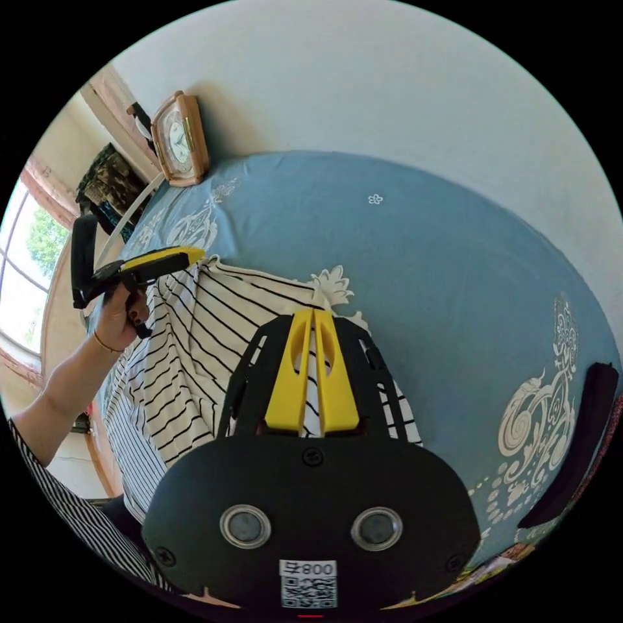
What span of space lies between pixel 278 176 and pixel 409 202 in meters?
0.309

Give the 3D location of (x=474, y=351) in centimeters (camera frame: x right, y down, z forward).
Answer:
(19.9, 4.4, 16.9)

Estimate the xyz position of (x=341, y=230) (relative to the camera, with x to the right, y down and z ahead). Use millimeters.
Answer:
(43, -135, 266)

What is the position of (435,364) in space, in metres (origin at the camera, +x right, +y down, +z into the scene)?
(0.143, 0.057, 0.181)

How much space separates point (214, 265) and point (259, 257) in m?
0.097

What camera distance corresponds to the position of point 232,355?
0.248 meters

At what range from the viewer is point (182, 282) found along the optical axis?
32.0cm

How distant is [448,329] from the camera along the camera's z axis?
187 millimetres

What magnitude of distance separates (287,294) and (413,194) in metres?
0.283

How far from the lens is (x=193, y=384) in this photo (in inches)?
9.51

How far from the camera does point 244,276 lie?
284 mm

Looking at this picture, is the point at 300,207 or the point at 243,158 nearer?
the point at 300,207

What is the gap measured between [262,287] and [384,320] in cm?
18.1

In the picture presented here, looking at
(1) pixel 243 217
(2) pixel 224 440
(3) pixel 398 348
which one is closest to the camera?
(2) pixel 224 440

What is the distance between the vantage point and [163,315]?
0.991 ft

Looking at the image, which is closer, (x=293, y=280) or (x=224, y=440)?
(x=224, y=440)

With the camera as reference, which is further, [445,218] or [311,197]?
[311,197]

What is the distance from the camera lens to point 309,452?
46 millimetres

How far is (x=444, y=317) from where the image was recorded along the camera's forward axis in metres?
0.192

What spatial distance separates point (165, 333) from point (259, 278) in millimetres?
229

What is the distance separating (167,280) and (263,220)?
0.895 feet

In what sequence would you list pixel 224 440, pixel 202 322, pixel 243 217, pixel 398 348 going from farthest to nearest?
1. pixel 243 217
2. pixel 202 322
3. pixel 398 348
4. pixel 224 440

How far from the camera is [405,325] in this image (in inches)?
8.03
